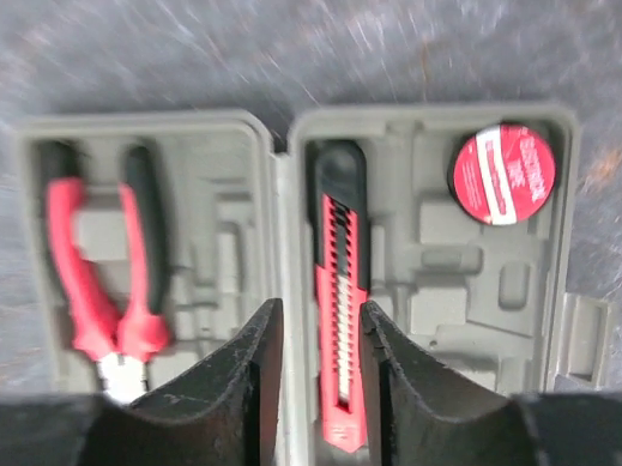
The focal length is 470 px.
depth of pixel <118, 191>
Roughly is fine.

Looks like 234 millimetres.

how far between pixel <541, 199> and pixel <578, 143>
Roughly is fine.

roughly 27 millimetres

Judging by depth only, is pixel <212, 310> nearer to the viewer than pixel <541, 199>?

no

Please tell me whether pixel <578, 143> or pixel <326, 337> is farther from the camera.

Looks like pixel <326, 337>.

please estimate depth for pixel <313, 168>
Roughly is fine.

211 millimetres.

Range to pixel <90, 261>? Roughly is fine.

238 millimetres.

